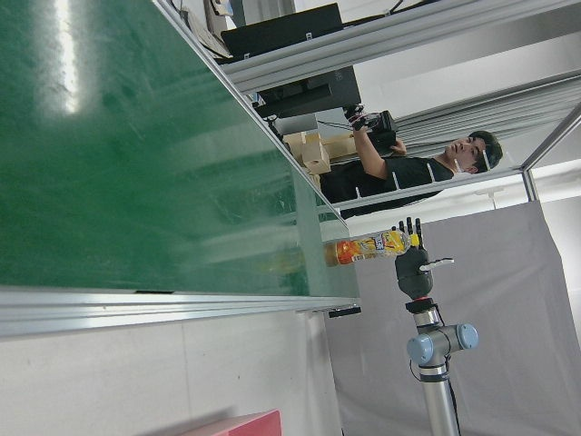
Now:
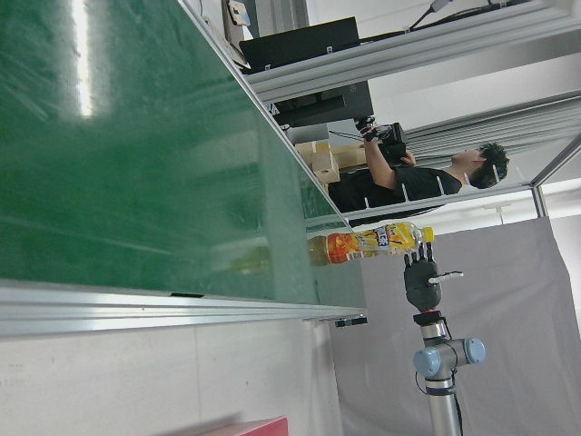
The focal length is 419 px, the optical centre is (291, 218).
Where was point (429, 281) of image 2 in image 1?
[420, 268]
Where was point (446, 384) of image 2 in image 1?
[439, 371]
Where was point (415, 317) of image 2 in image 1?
[407, 305]
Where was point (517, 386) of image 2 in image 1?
[512, 370]
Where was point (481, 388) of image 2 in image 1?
[476, 373]
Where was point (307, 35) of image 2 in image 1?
[289, 23]
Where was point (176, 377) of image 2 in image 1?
[163, 374]
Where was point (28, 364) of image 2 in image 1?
[3, 367]
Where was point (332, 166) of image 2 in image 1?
[323, 157]
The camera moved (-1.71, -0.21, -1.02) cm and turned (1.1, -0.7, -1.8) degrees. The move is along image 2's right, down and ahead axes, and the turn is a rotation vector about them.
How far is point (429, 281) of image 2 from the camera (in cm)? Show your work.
Match in image 1: (420, 268)
Lens distortion: small
With the camera's turn undone = (420, 268) rotated by (-1.1, 0.7, 1.8) degrees = (424, 281)
Parallax in x = 424 - 429 = -5 px, too small to triangulate
Depth by eye ≈ 131.8 cm
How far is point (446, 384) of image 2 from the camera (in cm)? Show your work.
Match in image 1: (439, 371)
Lens distortion: small
With the camera's turn undone = (439, 371) rotated by (-1.1, 0.7, 1.8) degrees = (441, 386)
Parallax in x = 441 - 446 = -5 px, too small to triangulate
Depth by eye ≈ 116.2 cm
